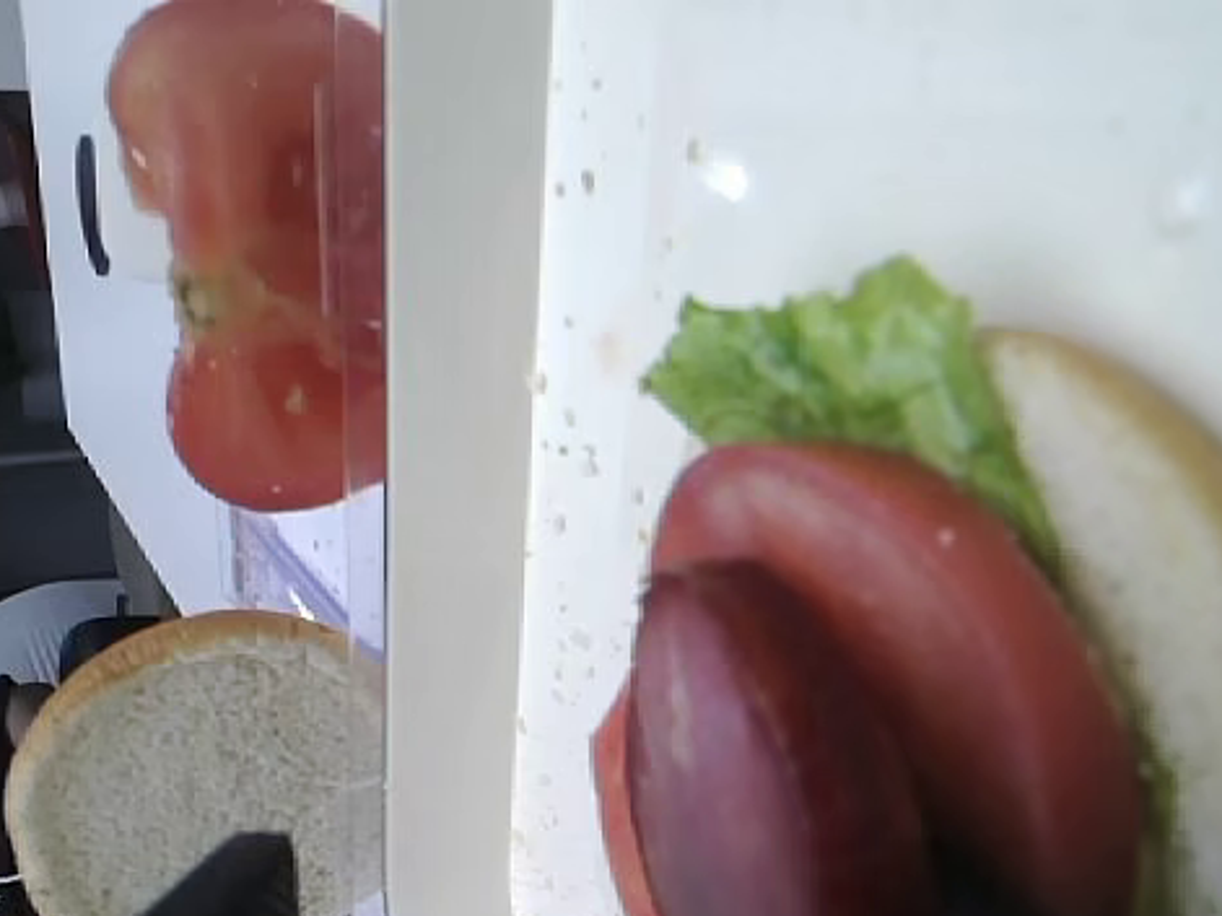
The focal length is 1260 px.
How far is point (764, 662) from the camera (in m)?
0.105
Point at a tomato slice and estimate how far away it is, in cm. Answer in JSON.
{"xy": [982, 678], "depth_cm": 10.4}
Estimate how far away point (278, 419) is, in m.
0.235
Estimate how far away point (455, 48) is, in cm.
19.6
